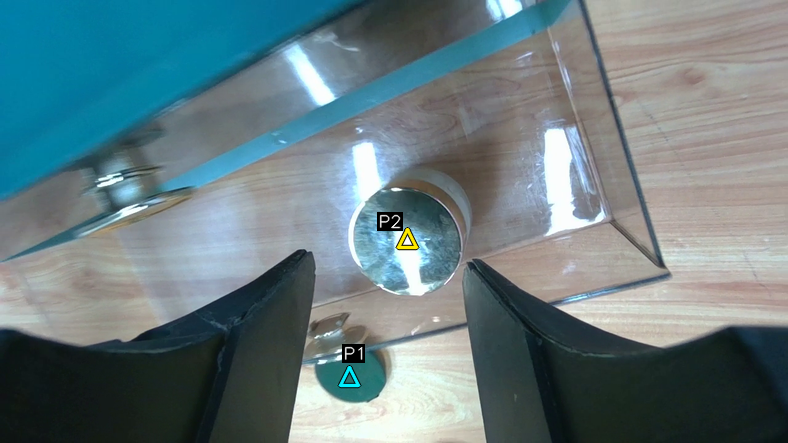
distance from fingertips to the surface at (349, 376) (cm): 15.8
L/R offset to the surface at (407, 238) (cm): 0.9 right
